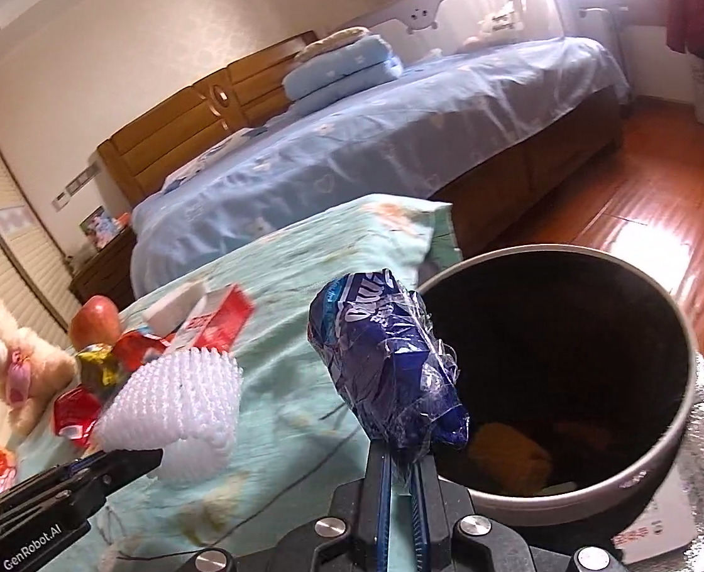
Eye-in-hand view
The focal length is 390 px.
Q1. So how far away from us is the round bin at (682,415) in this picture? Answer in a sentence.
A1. It's roughly 12.1 centimeters from the lens.

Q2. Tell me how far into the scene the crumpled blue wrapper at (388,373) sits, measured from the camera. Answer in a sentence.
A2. It's roughly 11.3 centimeters from the lens.

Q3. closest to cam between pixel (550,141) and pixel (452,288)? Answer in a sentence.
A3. It looks like pixel (452,288) is nearer.

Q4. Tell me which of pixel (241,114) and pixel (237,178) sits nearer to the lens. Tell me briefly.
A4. Looks like pixel (237,178).

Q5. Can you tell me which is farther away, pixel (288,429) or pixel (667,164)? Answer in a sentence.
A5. Pixel (667,164) is further away.

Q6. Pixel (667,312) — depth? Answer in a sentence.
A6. The camera is 17.6 centimeters from pixel (667,312).

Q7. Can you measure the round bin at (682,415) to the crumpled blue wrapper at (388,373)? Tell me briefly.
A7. Close to 14.2 centimeters.

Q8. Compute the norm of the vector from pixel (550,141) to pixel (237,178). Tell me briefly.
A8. Looks like 90.9 centimeters.

